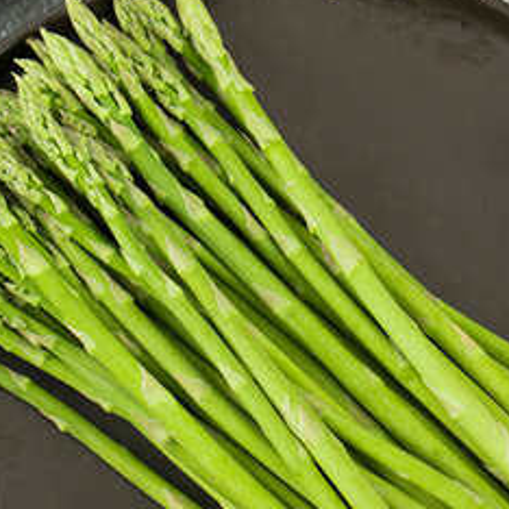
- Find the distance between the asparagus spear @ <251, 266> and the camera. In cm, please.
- Roughly 52.8 centimeters.
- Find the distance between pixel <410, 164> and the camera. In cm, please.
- Roughly 58.0 centimeters.
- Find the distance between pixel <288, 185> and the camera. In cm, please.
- Roughly 53.0 centimeters.
